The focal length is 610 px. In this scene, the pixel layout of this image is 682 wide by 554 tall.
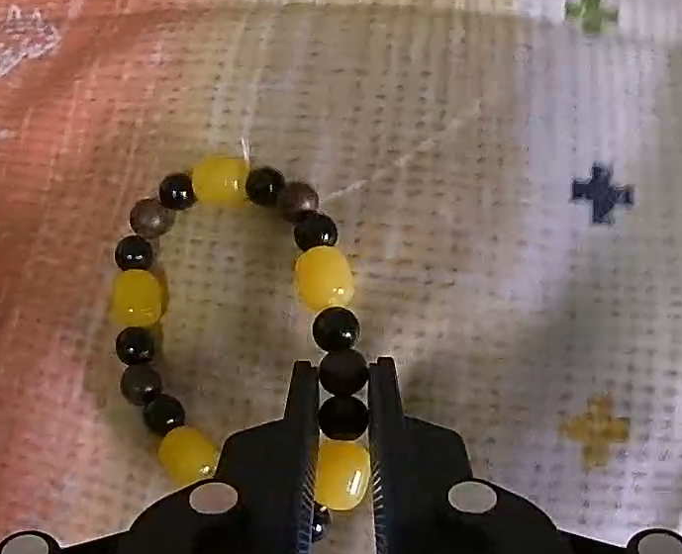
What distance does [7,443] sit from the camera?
0.448 feet

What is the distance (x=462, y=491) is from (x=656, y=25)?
0.147m

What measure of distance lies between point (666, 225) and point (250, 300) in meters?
0.102

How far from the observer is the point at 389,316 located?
136 mm

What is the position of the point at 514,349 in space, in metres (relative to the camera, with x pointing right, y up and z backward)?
(0.038, -0.016, -0.129)

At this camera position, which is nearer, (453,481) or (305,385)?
(453,481)

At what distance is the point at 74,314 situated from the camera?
0.146m

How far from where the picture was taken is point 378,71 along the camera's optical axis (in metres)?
0.155

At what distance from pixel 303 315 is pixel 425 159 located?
1.87 inches

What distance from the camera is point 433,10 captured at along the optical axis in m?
0.159

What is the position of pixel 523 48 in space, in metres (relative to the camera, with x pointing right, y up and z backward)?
(0.049, 0.061, -0.152)

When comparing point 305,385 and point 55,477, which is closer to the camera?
point 305,385

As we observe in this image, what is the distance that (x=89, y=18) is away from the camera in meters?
0.178

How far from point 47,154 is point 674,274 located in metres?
0.173

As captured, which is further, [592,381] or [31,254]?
[31,254]

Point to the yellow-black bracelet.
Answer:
(237,323)

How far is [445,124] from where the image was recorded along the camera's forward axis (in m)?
0.148

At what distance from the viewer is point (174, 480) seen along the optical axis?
0.412 feet
